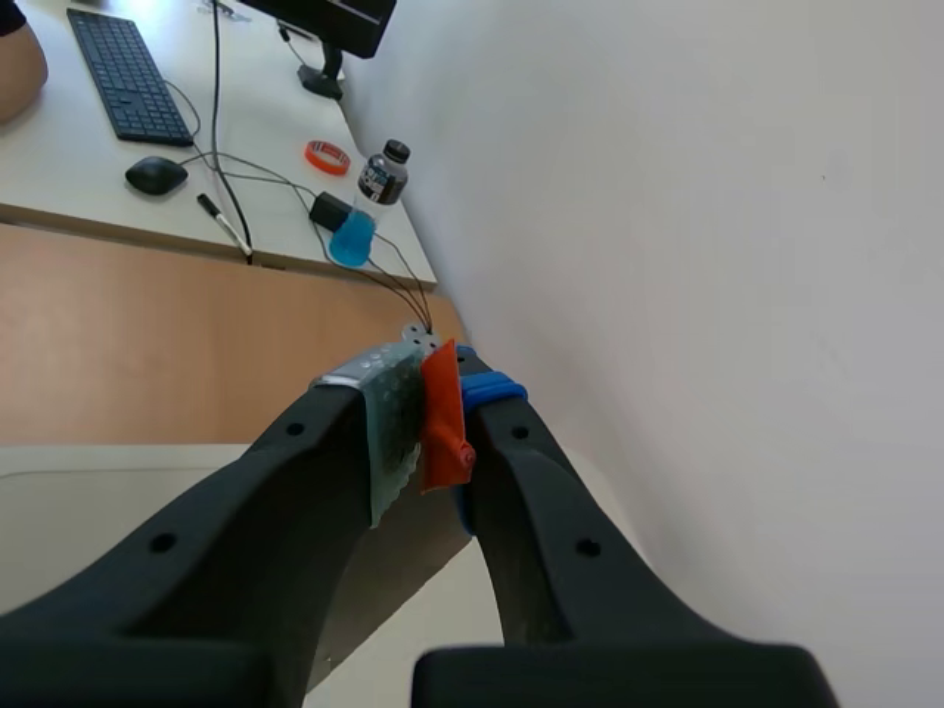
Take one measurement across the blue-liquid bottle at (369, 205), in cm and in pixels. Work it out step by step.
True size ≈ 22.0 cm
Edges: (341, 263), (401, 143)
Size in pixels = sqrt((401 - 341)^2 + (263 - 143)^2) = 134 px
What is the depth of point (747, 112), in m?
0.623
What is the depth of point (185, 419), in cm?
64.4
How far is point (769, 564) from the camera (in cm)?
58.6
